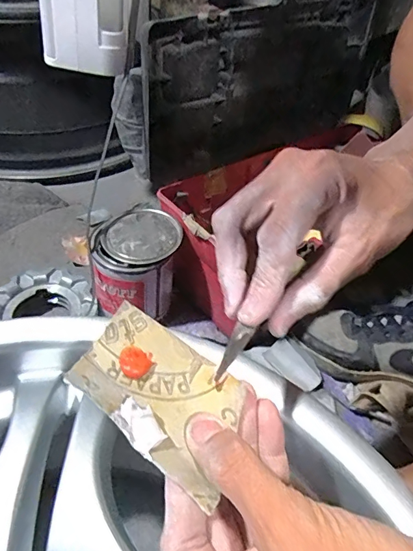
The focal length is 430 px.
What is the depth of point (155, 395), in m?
0.192
